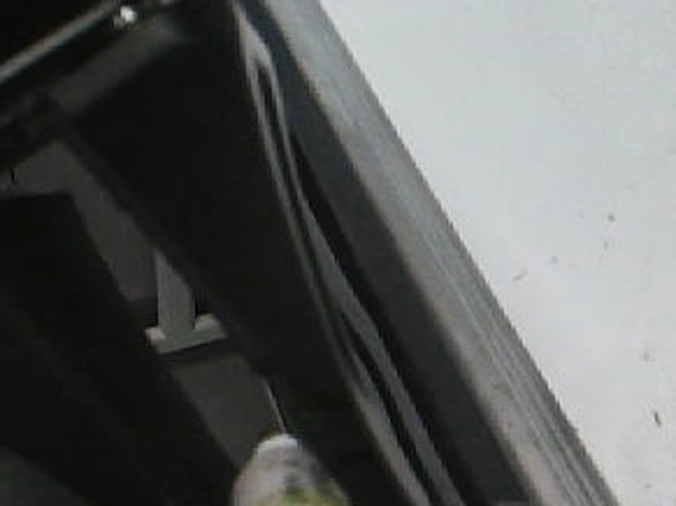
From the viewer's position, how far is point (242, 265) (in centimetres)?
13.4

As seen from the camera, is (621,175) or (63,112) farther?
(621,175)

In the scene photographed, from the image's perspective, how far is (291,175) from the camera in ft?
0.464

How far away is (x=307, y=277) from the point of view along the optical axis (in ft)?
0.449

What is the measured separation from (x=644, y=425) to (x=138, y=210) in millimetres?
195

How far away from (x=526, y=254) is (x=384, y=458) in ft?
0.648

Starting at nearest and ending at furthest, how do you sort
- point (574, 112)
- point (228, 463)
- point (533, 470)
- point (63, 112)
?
1. point (63, 112)
2. point (228, 463)
3. point (533, 470)
4. point (574, 112)

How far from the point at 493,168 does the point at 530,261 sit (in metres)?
0.035

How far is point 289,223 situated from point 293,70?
28.5 cm

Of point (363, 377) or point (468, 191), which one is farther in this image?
point (468, 191)

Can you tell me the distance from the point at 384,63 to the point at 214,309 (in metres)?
0.267

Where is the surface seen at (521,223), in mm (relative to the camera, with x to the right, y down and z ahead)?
(54, -9, 334)

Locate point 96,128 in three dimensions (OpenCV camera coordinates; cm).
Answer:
(-2.7, -1.4, 12.9)

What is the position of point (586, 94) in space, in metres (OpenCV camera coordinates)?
(0.073, -0.047, 0.334)

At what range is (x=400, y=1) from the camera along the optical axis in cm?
39.6

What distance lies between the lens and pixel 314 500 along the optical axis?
11.0 cm

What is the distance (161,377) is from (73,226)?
0.071ft

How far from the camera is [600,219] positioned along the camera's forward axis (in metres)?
0.317

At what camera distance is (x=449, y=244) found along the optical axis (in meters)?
0.348

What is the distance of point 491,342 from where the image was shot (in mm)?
326

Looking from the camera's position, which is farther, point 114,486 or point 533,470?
point 533,470

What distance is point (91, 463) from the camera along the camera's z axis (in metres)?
0.138

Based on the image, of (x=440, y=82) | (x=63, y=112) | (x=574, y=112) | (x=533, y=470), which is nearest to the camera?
(x=63, y=112)
